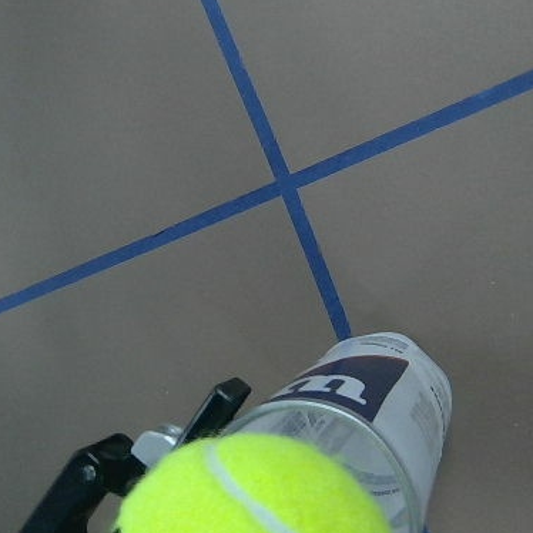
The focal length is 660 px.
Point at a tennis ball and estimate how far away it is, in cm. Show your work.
Location: (242, 503)
Edge pixels: (121, 504), (376, 504)
Span in pixels = 376 − 121 = 255 px
Actual span ≈ 5.3 cm
Depth = focal length × actual span / span in pixels = 660 × 5.3 / 255 = 13.7 cm
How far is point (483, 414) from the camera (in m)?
0.376
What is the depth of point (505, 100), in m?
0.374
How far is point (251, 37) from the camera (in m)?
0.427
